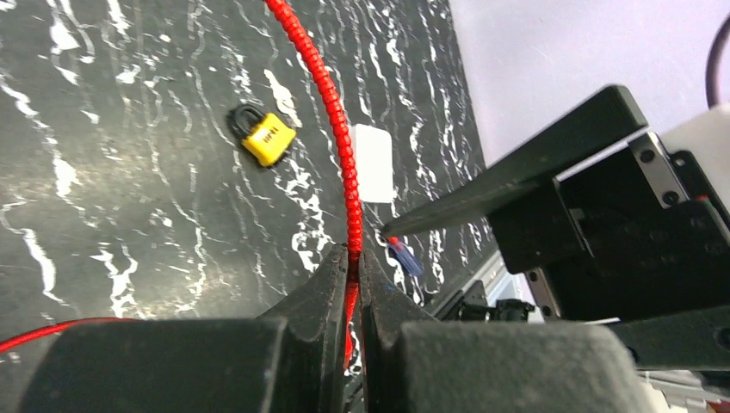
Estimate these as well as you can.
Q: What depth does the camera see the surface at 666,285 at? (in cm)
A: Maybe 15.3 centimeters.
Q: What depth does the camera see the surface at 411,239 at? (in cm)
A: Maybe 60.7 centimeters.
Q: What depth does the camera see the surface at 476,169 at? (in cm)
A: Maybe 79.1 centimeters.
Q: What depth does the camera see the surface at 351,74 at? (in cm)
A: Maybe 52.8 centimeters.
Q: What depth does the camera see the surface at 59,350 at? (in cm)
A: Maybe 3.2 centimeters.
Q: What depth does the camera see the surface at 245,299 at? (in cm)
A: Maybe 39.2 centimeters.
